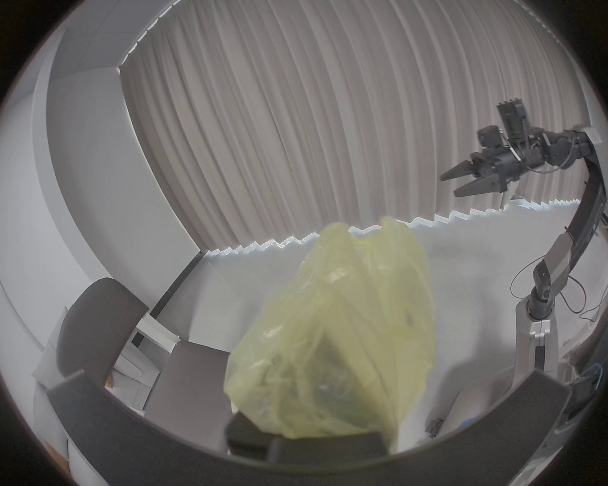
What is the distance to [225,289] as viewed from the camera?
1.35 metres

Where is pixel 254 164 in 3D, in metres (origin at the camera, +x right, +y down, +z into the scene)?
(-0.413, -0.664, 1.250)

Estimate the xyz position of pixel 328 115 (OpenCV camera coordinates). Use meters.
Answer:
(0.172, -0.906, 0.963)

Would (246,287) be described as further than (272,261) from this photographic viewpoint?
No

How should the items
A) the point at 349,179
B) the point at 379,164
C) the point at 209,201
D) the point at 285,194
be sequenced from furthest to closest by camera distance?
the point at 209,201, the point at 285,194, the point at 349,179, the point at 379,164

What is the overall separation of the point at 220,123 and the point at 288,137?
0.62 metres

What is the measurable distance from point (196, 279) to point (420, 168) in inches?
93.21

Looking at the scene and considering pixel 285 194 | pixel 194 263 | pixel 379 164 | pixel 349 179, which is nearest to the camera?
pixel 379 164

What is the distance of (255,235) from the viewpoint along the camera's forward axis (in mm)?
1669

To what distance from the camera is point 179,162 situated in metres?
1.27

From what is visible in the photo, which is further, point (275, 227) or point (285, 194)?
point (275, 227)

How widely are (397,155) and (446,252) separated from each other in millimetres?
774

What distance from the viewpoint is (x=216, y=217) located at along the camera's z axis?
1600 millimetres

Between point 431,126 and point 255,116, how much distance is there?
1.25 m

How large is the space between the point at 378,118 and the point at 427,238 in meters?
0.95

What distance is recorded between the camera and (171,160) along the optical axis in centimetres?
127.4

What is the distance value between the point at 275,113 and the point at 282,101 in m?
0.11

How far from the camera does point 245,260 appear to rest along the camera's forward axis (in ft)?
5.38

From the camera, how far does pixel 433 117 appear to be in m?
0.75

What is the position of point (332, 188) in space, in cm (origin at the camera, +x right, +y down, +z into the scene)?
(22.2, -44.3, 125.5)

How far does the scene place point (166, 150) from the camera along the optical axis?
1207mm

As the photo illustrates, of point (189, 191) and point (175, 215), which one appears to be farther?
point (175, 215)

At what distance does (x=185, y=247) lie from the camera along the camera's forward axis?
69.97 inches
